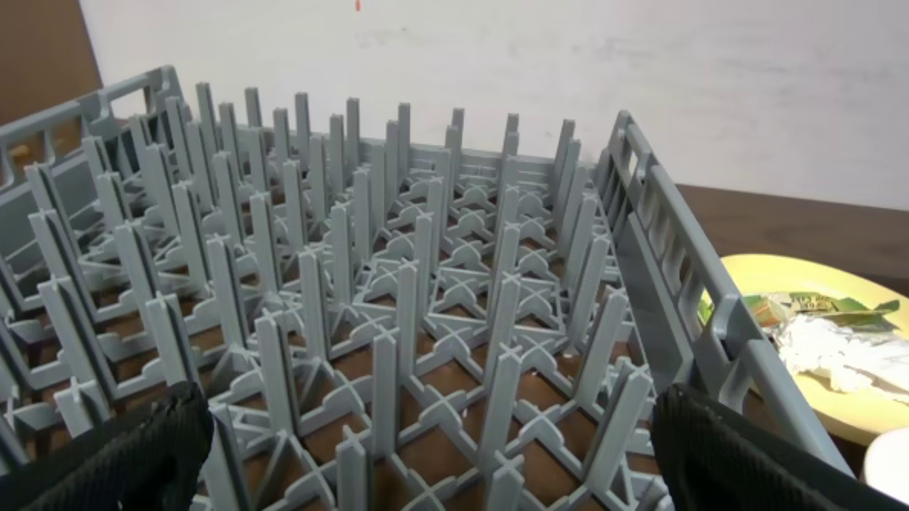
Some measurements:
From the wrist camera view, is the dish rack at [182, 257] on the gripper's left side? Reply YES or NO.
YES
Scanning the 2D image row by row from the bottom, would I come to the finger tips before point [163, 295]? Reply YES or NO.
YES
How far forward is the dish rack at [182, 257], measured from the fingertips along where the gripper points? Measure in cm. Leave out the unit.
26.5
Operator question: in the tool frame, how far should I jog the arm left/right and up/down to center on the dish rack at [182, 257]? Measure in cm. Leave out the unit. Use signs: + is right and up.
-18.8, -11.1
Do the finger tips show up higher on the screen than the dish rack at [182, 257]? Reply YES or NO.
NO
